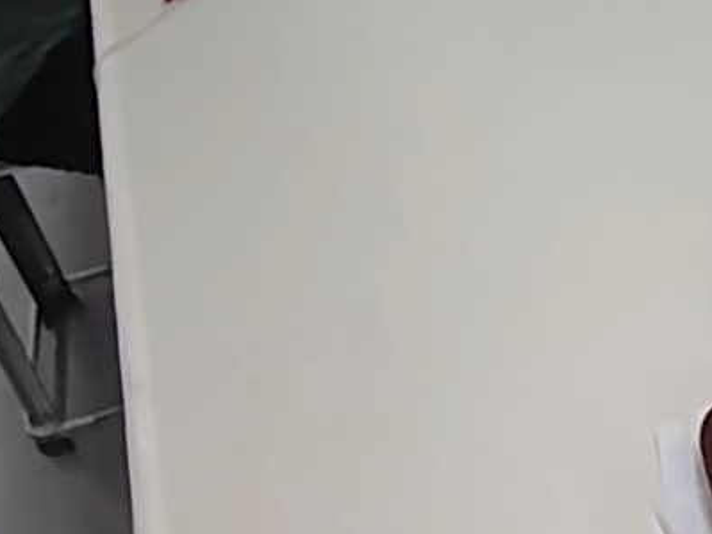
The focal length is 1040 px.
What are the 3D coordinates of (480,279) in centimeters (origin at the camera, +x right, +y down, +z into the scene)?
(12.6, 1.2, 104.1)

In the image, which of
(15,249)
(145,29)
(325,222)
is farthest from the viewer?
(15,249)

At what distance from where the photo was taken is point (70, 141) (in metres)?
1.276

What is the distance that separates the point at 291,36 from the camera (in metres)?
0.973

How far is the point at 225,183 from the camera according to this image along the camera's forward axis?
1002 mm

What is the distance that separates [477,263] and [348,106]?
20.2cm

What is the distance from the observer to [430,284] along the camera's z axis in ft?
3.379

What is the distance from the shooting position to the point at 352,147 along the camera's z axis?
39.94 inches

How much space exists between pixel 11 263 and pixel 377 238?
97.9cm

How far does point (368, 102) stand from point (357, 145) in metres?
0.043

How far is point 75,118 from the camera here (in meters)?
1.241

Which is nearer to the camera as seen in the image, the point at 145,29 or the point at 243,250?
the point at 145,29

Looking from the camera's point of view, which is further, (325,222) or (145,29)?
(325,222)

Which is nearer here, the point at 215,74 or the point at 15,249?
the point at 215,74

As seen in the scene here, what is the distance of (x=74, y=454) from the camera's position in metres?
1.805

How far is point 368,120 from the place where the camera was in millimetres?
1014

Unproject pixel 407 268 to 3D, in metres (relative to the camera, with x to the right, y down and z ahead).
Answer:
(0.052, 0.001, 1.028)

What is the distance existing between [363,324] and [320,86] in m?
0.234

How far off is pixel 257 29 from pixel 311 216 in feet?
0.618

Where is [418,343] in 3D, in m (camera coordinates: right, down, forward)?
(0.062, 0.075, 1.025)

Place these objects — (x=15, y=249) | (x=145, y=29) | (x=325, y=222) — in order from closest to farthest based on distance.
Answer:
(x=145, y=29) < (x=325, y=222) < (x=15, y=249)

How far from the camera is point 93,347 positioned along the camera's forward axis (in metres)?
1.913

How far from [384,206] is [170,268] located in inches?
8.38
